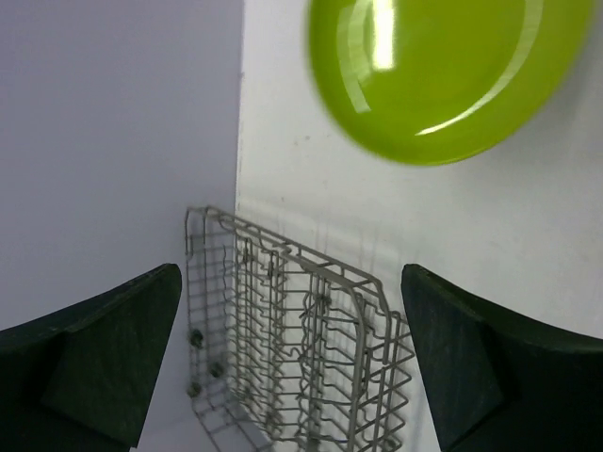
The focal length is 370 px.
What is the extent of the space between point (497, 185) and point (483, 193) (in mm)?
13

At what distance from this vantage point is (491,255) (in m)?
0.32

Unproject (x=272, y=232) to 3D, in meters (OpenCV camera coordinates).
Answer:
(-0.050, 0.002, 0.592)

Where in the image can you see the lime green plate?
(443, 76)

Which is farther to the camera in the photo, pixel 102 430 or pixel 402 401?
pixel 402 401

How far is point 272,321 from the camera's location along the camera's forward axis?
0.61 meters

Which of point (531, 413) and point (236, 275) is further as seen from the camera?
point (236, 275)

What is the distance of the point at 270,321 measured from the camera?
2.024ft

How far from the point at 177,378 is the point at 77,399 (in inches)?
28.37

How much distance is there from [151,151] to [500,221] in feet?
1.66

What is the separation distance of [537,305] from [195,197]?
1.748ft

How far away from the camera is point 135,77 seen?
1.770 feet

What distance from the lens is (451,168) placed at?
338 millimetres

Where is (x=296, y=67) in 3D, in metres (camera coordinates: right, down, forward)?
(-0.011, -0.227, 0.508)

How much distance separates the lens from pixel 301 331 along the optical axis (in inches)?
21.75

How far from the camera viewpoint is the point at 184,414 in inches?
29.92

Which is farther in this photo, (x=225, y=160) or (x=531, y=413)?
(x=225, y=160)

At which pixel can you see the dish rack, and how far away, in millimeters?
(301, 349), 543 millimeters

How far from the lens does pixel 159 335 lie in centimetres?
13.0
